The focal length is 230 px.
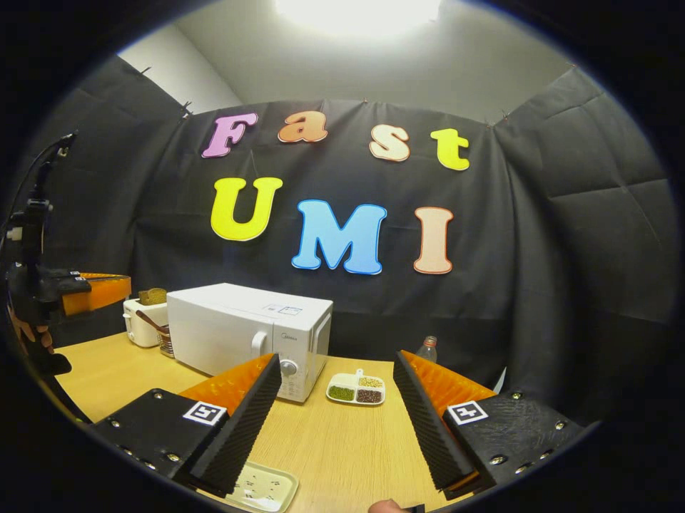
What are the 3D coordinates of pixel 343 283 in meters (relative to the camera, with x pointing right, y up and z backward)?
(0.005, -0.118, -0.879)

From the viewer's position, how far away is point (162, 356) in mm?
466

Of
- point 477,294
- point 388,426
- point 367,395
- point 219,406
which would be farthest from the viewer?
point 477,294

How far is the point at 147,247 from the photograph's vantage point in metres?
0.840

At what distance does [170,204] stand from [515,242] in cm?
157.8

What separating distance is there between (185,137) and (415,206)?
4.393 feet

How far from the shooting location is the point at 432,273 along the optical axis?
84.0 cm

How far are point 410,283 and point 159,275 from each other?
1.130m

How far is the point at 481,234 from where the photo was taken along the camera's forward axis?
31.68 inches

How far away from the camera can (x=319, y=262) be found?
88.7 centimetres

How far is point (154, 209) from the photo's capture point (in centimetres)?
86.4

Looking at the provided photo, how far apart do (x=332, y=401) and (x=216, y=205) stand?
3.190 ft

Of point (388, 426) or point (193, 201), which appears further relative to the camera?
point (193, 201)

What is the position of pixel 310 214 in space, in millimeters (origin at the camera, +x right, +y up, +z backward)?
(-127, 194, -898)

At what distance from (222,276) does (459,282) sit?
99.5 centimetres

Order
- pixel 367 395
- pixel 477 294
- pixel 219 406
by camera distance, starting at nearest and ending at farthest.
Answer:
pixel 219 406 < pixel 367 395 < pixel 477 294

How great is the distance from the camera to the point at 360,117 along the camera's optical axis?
931 millimetres

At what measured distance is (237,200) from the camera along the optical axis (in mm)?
912

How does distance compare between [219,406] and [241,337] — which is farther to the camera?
[241,337]

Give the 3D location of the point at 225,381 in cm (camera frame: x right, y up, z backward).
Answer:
(-6.3, -7.6, -9.4)

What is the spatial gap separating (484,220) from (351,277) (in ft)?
2.026

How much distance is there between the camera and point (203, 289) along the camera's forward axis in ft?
1.911

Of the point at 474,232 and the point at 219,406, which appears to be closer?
the point at 219,406
